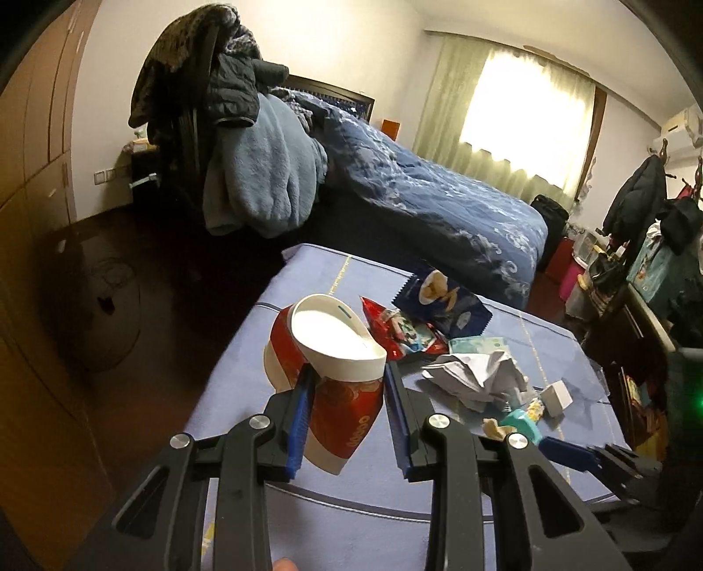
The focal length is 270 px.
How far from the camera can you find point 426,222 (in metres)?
0.61

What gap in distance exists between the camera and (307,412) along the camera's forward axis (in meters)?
0.09

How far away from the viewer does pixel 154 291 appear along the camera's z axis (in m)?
0.93

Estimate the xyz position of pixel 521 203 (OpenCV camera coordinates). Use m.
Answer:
(1.247, -0.707, 1.544)

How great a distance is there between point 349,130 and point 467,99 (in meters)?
2.90

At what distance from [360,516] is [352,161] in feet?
2.52

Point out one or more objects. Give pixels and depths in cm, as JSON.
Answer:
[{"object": "table", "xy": [246, 351], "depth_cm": 23.1}]

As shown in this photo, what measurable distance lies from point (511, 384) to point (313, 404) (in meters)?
0.21

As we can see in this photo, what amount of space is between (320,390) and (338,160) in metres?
0.73

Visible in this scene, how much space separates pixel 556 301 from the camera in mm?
1862

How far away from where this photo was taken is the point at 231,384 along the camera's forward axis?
19.9cm

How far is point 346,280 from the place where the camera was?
0.36m

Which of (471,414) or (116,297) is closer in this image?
(471,414)

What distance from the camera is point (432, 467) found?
0.211 ft

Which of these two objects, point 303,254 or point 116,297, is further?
point 116,297

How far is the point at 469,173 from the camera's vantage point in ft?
8.95

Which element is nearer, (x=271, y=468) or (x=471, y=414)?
(x=271, y=468)

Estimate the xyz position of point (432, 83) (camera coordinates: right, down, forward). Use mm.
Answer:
(1090, -2793, 2469)
